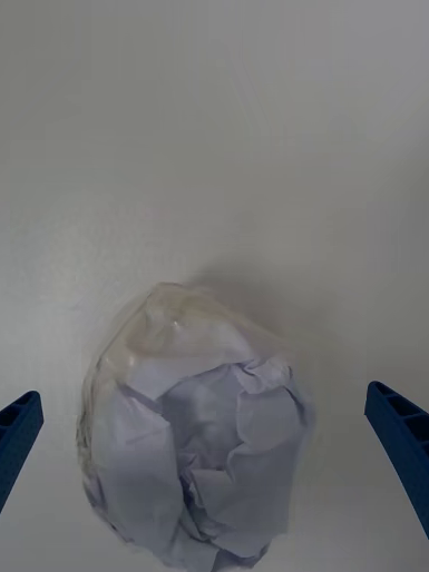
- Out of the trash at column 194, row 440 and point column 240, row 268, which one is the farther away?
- It's point column 240, row 268.
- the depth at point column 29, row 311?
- About 17.5 cm from the camera.
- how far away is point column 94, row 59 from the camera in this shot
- 17.0 cm, roughly.
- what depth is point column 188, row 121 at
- Somewhere near 17.0 cm.
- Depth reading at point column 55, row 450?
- It's roughly 17.7 cm from the lens.
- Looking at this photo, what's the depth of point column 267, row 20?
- Somewhere near 16.7 cm.
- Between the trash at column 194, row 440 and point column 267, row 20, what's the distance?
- That's roughly 15.6 cm.
